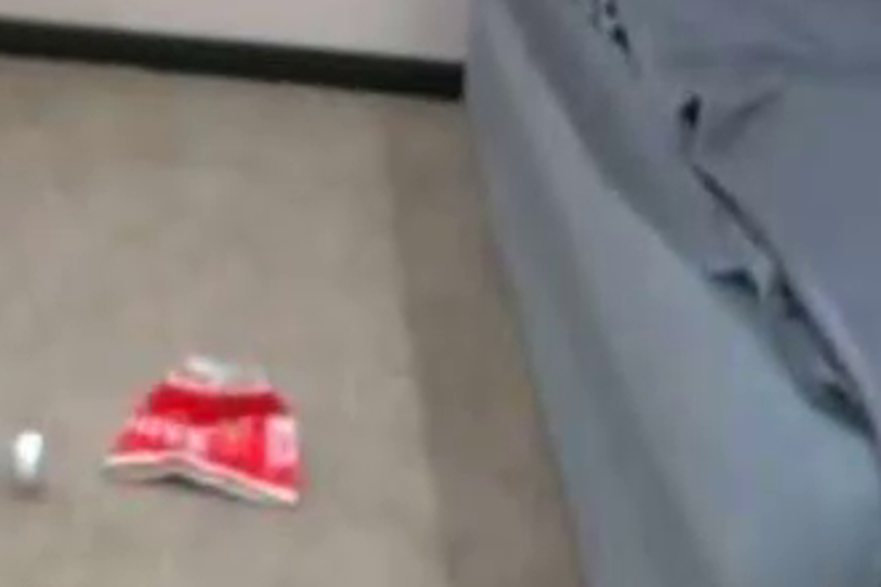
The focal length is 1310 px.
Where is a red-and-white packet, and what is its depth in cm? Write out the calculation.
Location: (214, 422)
Opposite edges: (133, 413), (296, 442)
Size in pixels = √((296 − 133)² + (442 − 413)²) = 166 px
True size ≈ 14.8 cm
Depth = focal length × true size ÷ size in pixels = 1310 × 14.8 ÷ 166 = 116.8 cm
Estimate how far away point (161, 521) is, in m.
1.10
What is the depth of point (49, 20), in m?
2.07
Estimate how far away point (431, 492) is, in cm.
117.4
